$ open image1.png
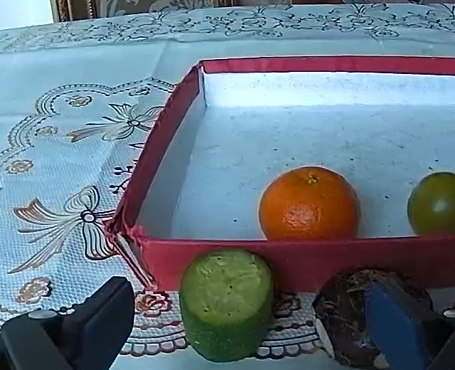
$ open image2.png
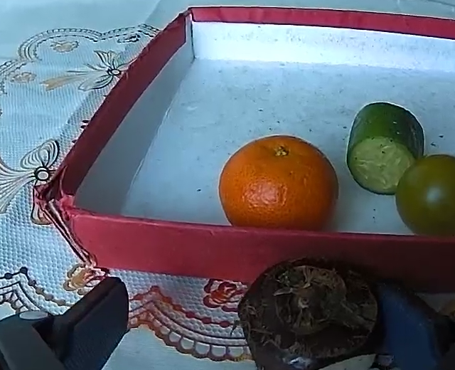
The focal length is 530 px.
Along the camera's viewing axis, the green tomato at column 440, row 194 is 18cm out.
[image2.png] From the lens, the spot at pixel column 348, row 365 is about 13cm away.
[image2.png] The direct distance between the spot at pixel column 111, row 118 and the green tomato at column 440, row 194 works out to 14cm.
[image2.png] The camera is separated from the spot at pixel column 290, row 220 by 18cm.
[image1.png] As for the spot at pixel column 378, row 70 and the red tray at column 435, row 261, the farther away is the spot at pixel column 378, row 70.
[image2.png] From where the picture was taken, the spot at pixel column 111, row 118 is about 23cm away.
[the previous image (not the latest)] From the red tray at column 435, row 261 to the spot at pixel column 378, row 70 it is 19cm.
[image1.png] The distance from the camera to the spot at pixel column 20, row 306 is 21cm.
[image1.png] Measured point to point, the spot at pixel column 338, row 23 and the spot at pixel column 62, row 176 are 37cm apart.
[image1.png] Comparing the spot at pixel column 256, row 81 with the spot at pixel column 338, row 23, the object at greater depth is the spot at pixel column 338, row 23.
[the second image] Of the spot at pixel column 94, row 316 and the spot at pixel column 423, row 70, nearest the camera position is the spot at pixel column 94, row 316.
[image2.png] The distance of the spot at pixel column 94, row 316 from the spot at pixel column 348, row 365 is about 7cm.
